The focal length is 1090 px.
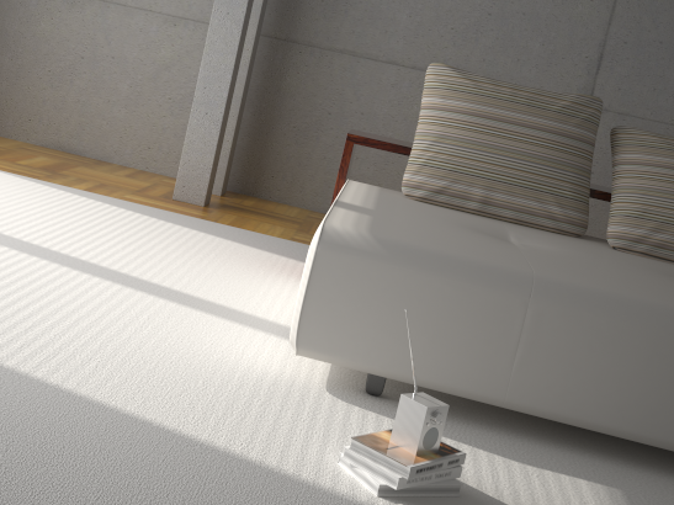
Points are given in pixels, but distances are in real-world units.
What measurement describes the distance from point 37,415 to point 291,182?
4.81 meters

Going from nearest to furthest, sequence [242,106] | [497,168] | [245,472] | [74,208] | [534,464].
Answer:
[245,472]
[534,464]
[497,168]
[74,208]
[242,106]

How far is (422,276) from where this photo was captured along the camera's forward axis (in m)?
3.42

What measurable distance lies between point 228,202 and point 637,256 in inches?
122

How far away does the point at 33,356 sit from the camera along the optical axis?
3.14m

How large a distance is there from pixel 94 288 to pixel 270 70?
3.57 m

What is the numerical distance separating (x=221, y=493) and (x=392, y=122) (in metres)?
5.01

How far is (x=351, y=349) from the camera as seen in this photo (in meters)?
3.47

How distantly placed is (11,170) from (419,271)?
3560 millimetres

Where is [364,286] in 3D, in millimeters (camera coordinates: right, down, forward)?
(82, 103, 3435)

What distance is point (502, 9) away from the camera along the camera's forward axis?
7.15 metres

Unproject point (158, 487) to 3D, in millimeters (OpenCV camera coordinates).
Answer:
(-406, 529, 2492)

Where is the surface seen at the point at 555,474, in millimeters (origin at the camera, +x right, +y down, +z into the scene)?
(621, 634, 3264)

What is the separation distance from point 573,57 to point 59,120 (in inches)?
138

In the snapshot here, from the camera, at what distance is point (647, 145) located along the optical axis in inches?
189

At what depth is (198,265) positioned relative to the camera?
192 inches

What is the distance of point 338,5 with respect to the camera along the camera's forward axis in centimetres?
721

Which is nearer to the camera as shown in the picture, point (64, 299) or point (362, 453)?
point (362, 453)

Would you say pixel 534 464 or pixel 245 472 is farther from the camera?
pixel 534 464

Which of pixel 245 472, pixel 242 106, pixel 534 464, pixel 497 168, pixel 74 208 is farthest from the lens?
pixel 242 106

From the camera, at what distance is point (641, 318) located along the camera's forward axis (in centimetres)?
340

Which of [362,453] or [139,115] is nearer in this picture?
[362,453]

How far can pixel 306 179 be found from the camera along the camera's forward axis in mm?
7410
